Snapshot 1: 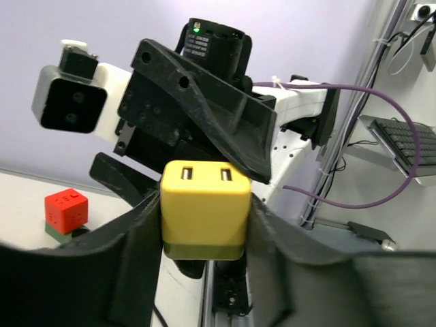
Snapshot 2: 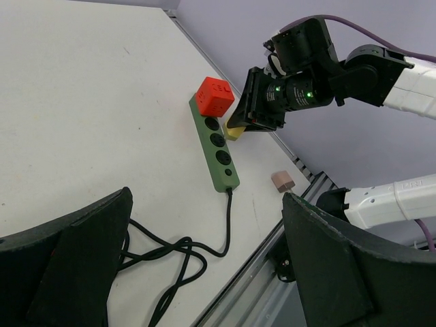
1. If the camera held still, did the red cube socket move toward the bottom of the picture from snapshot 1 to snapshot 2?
no
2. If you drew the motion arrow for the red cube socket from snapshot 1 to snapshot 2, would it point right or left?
right
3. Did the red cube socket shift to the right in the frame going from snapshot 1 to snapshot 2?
yes
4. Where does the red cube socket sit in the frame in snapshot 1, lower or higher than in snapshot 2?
lower
